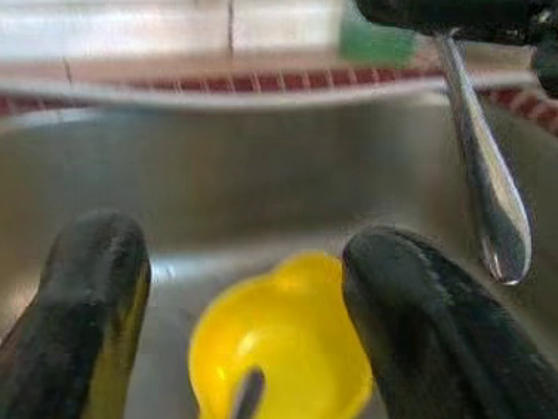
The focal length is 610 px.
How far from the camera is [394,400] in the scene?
0.277 ft

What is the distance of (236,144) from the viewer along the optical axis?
425 mm

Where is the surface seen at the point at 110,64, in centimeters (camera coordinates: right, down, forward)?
(-12.6, -10.8, 44.0)

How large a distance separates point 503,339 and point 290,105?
0.36 metres

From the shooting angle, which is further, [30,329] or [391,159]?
[391,159]

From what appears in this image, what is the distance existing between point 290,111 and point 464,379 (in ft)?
1.22

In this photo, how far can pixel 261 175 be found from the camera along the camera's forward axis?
17.54 inches

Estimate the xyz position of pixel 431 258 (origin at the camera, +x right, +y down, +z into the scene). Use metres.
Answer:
(0.022, 0.007, 0.090)

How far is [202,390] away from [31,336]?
0.911 feet

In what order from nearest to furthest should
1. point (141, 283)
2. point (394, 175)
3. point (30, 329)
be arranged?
point (30, 329), point (141, 283), point (394, 175)

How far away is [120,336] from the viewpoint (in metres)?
0.07

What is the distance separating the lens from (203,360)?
0.34m

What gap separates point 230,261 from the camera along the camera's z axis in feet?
1.51

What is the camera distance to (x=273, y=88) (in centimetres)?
43.2

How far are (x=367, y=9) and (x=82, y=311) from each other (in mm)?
210

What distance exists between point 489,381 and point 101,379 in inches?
1.65

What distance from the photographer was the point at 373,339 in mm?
91

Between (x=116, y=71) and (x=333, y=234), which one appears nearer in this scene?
(x=116, y=71)

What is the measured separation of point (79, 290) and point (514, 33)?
199 mm

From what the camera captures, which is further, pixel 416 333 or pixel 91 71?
pixel 91 71

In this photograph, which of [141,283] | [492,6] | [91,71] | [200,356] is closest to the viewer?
[141,283]

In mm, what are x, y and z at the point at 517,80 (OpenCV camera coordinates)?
(169, -92, 454)

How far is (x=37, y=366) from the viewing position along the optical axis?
5.9 cm
